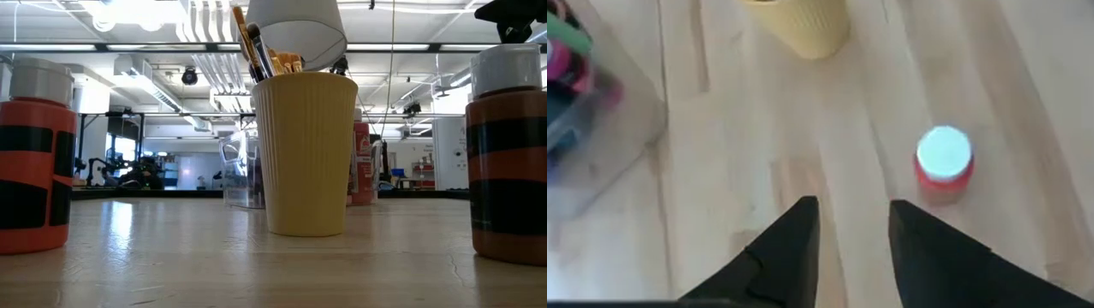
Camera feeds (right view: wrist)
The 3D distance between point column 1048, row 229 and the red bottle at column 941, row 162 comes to 4.9 in.
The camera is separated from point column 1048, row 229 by 11.1 in.
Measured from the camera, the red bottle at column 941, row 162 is 8.4 in away.
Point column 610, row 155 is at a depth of 15.1 in.
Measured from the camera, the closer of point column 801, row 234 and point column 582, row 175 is point column 801, row 234.
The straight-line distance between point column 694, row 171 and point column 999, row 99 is 9.9 in.
